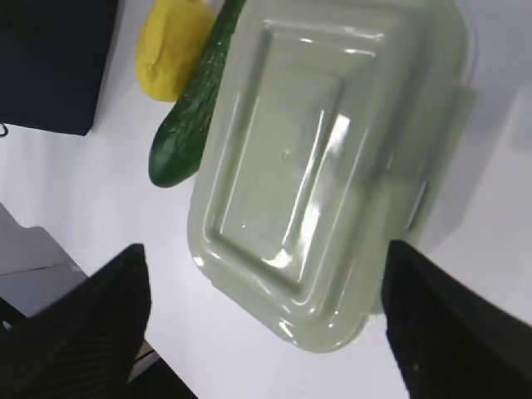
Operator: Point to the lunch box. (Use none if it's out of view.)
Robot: (319, 165)
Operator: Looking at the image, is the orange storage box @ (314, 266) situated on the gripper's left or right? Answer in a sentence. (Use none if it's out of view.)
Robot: none
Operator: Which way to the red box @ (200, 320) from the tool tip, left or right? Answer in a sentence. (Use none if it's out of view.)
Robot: none
